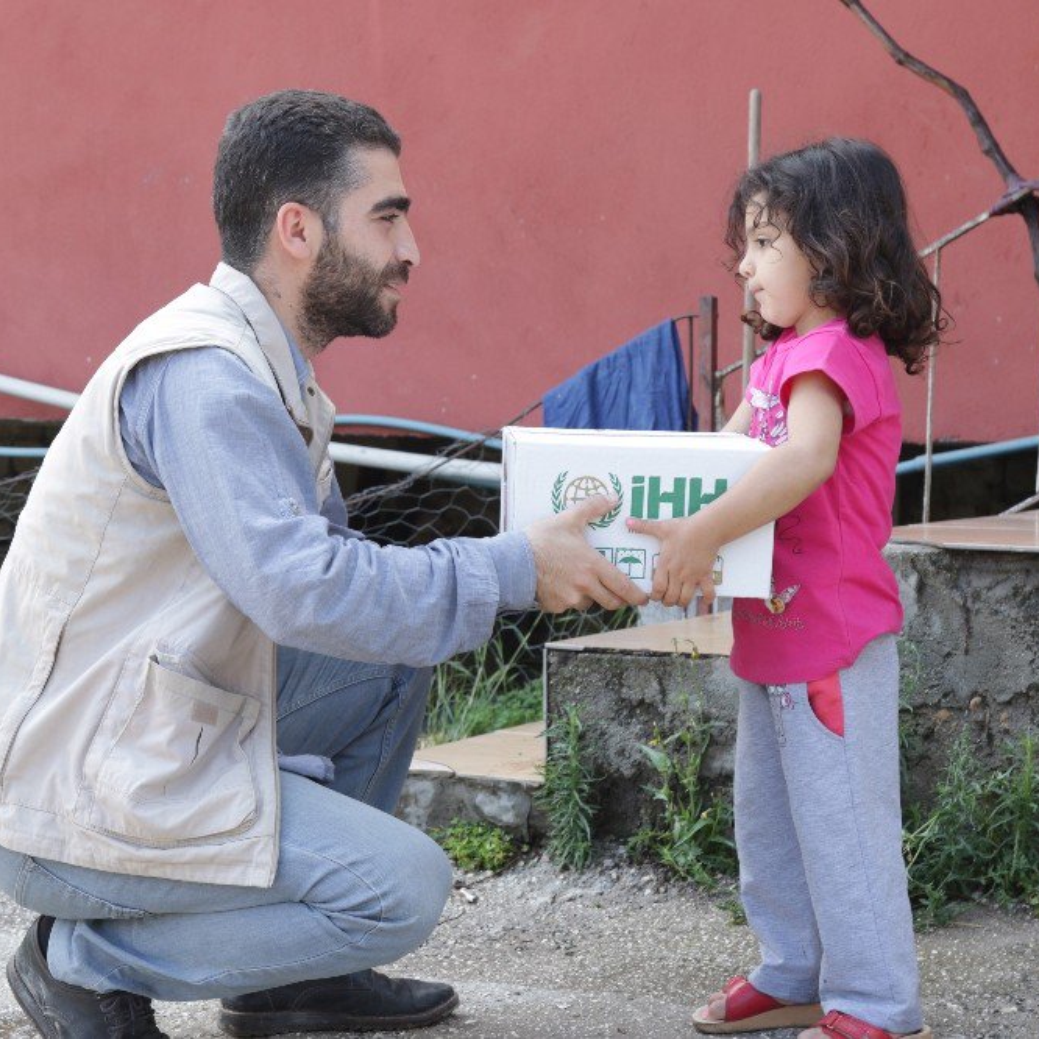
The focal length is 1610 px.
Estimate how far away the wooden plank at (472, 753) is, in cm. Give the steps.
Endpoints: (416, 750), (543, 765)
Physical size: about 30.3 cm
Size in the image = sqrt((543 - 416)^2 + (765 - 750)^2) = 128 px
Depth = focal length * physical size / size in the image = 1610 * 30.3 / 128 = 381.1 cm
